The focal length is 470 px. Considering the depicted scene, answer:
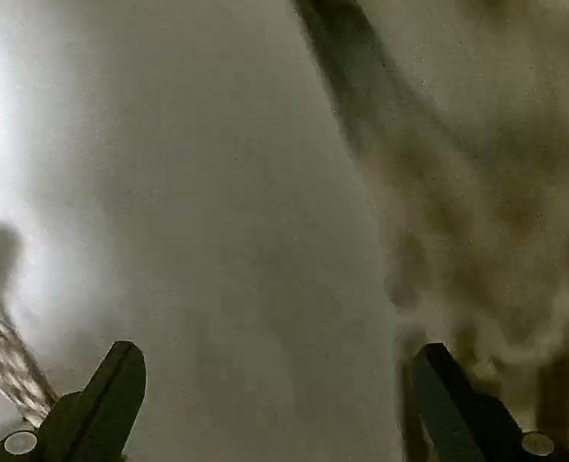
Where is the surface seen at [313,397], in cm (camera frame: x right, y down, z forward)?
(1.1, 6.2, 16.5)

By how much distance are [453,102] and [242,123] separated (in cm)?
6.2

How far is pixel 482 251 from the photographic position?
0.116m

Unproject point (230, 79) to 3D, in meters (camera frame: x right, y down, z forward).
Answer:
(-0.016, -0.045, 0.132)

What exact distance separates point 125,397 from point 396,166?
88 mm

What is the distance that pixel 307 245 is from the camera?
0.140 meters

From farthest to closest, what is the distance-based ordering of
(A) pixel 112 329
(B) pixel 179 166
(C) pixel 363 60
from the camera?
(A) pixel 112 329, (B) pixel 179 166, (C) pixel 363 60

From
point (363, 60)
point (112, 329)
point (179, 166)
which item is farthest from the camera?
point (112, 329)

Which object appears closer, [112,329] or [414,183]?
[414,183]

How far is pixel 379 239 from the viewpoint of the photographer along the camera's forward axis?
0.423 ft

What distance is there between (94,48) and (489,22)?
13.7 centimetres

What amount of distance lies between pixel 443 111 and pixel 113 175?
0.416ft

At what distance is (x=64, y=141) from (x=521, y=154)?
17.7cm

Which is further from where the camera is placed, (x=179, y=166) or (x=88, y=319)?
(x=88, y=319)

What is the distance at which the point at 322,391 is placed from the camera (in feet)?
0.529

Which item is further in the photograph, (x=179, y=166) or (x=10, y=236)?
(x=10, y=236)

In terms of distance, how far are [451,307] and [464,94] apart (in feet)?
0.196

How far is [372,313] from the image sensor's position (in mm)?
139

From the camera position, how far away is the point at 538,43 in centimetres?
8.8

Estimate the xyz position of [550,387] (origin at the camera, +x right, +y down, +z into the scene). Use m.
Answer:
(0.080, 0.047, 0.117)

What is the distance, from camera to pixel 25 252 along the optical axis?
0.819 ft

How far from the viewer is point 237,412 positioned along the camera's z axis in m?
0.193

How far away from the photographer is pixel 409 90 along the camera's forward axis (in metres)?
0.109
